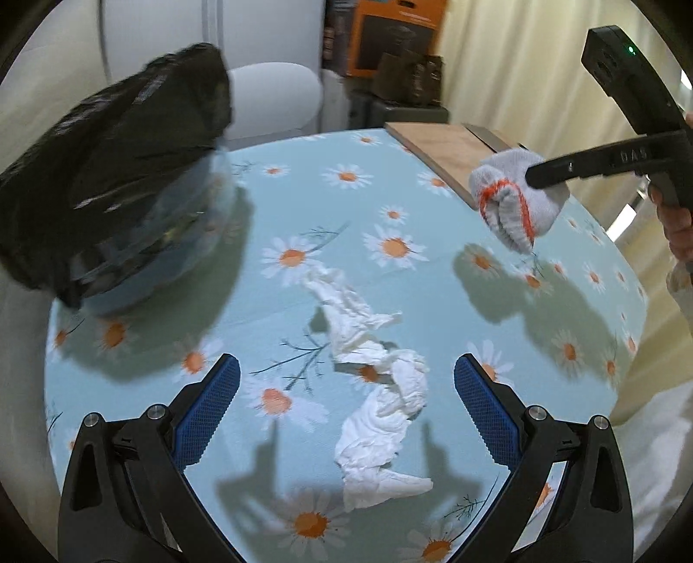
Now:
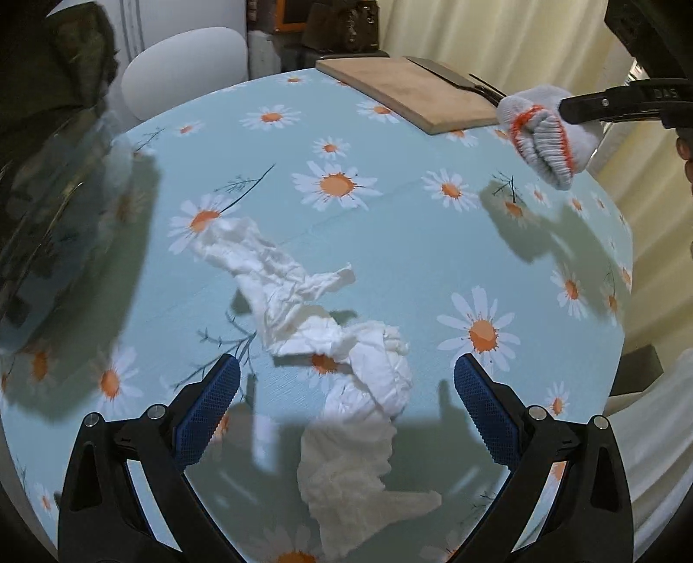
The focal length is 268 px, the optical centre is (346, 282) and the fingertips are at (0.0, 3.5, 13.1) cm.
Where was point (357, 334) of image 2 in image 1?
[397, 354]
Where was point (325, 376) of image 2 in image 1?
[368, 383]
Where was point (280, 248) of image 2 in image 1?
[357, 293]
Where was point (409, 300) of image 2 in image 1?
[435, 341]
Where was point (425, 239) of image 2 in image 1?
[455, 299]
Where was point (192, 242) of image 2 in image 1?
[281, 271]
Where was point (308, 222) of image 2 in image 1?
[370, 274]
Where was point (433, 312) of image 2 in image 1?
[451, 353]
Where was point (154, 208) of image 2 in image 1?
[248, 236]
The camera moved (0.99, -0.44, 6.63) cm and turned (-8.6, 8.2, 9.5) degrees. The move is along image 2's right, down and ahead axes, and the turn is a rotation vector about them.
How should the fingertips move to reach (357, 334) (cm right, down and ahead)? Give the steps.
Match in image 1: (397, 354)
Lens distortion: too large to triangulate
Depth by eye ≈ 11.7 cm
Right of the camera = (x − centre x) × depth ÷ focal length = (357 − 346) × 11.7 ÷ 268 = 0.5 cm
Down from the camera = (y − centre y) × depth ÷ focal length = (334 − 282) × 11.7 ÷ 268 = 2.3 cm
From the fingertips = (right, down, depth) − fingertips = (0.5, 2.3, 11.7) − (0.0, 3.5, 13.1) = (0.5, -1.2, -1.4) cm
Would the fingertips close on that exact spot? maybe
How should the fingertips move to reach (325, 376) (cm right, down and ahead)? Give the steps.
Match in image 1: (368, 383)
Lens distortion: too large to triangulate
Depth by eye ≈ 13.6 cm
Right of the camera ≈ -1.1 cm
Down from the camera ≈ 5.0 cm
From the fingertips = (right, down, depth) − fingertips = (-1.1, 5.0, 13.6) − (0.0, 3.5, 13.1) = (-1.1, 1.5, 0.5) cm
Would the fingertips close on that exact spot? maybe
